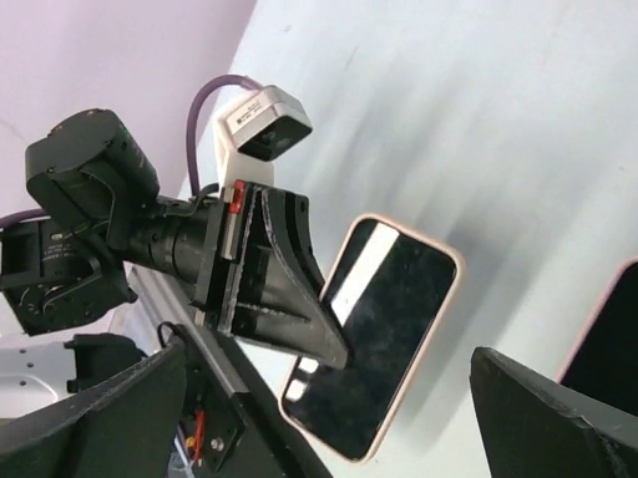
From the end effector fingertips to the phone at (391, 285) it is 14.6 cm.
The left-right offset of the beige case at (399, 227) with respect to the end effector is 4.0 cm right.
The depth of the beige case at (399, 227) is 28.4 cm.
